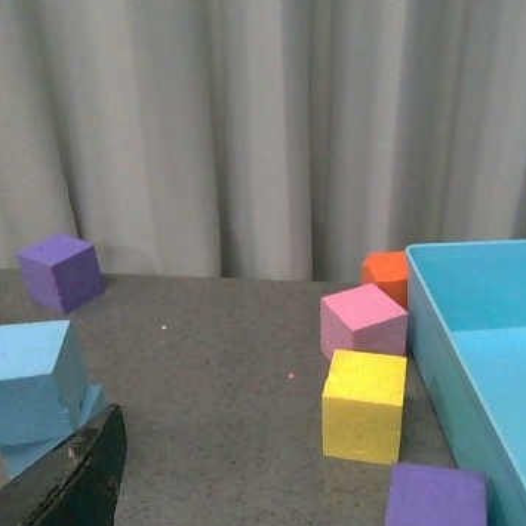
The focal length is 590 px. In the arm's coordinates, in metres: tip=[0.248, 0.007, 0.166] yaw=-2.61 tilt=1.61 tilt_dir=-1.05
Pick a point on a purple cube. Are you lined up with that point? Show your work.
Purple cube: at (436, 510)
Spot straight below the gripper: below the image
Error right in the image ≈ 0.063 m
Error up in the image ≈ 0.170 m
Image right, in the arm's axes = (cos(yaw), sin(yaw)) = (cos(-2.61), sin(-2.61)) = (-0.862, -0.507)
Image up, in the arm's axes = (-sin(yaw), cos(yaw)) = (0.507, -0.862)
Move = error right × image right + error up × image up = 0.063 × (-0.862, -0.507) + 0.170 × (0.507, -0.862) = (0.032, -0.178) m
Goal = tip + move = (0.248, 0.007) + (0.032, -0.178) = (0.280, -0.171) m
Distance to move = √(0.032² + (-0.178)²) = 0.181 m
Lined up (within 0.02 m)? 0.181 ≥ 0.02, so no
